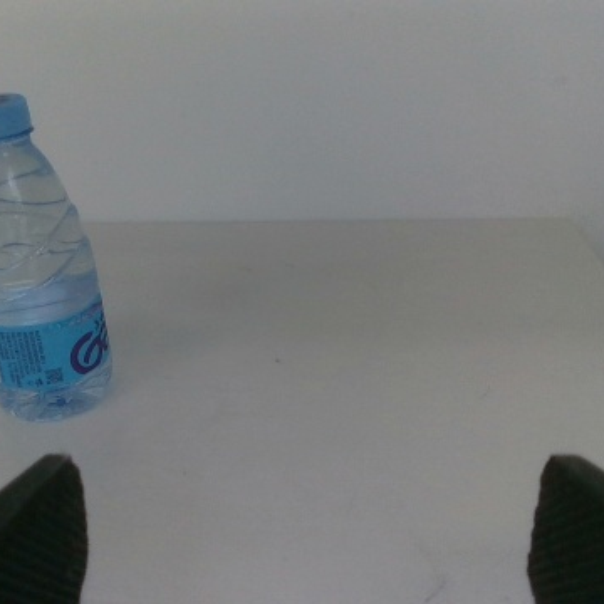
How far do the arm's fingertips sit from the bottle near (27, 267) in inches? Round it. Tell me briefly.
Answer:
The gap between the jaw tips and the bottle near (27, 267) is about 11 inches.
